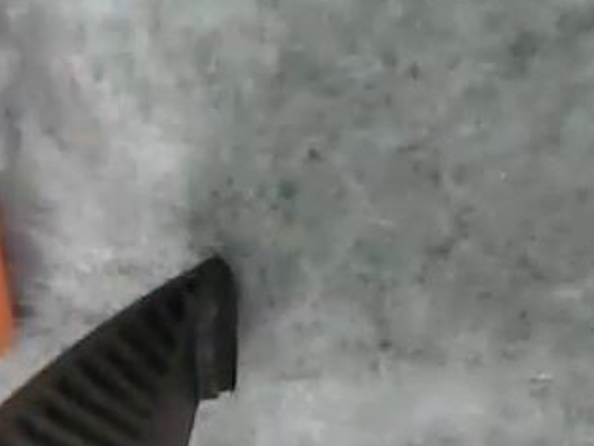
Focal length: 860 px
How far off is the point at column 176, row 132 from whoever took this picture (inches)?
About 4.2 in.

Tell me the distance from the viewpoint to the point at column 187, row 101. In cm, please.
About 10.6 cm.

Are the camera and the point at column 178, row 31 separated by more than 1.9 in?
Yes.

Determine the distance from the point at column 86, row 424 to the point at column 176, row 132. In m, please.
About 0.036 m.

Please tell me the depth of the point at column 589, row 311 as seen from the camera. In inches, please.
About 4.6 in.

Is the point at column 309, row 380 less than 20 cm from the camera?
Yes.

